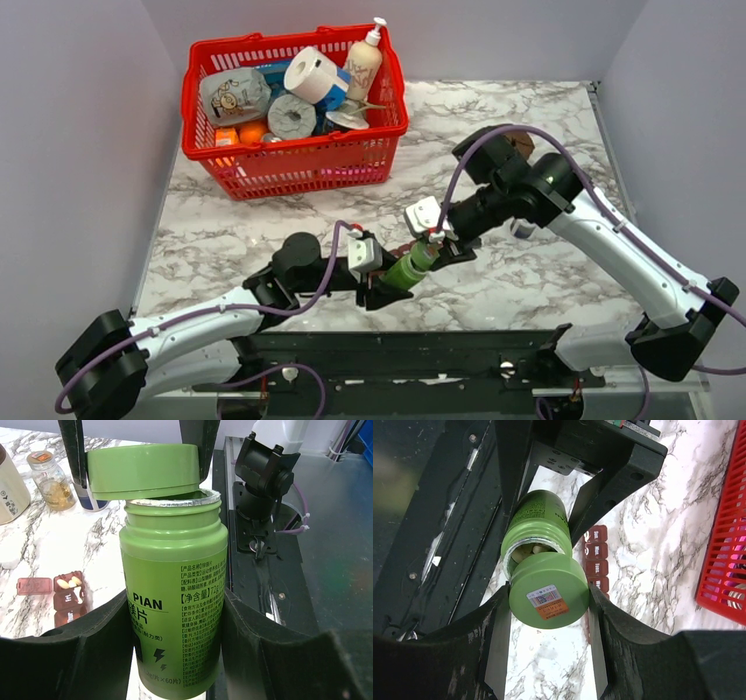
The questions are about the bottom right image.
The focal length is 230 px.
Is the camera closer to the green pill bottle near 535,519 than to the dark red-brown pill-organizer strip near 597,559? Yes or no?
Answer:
Yes.
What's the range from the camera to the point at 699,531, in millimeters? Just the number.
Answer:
431
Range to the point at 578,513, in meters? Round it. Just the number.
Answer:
0.19
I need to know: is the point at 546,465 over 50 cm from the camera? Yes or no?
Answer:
No.
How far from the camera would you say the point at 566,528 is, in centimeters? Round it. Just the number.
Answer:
17
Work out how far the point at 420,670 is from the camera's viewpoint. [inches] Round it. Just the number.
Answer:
2
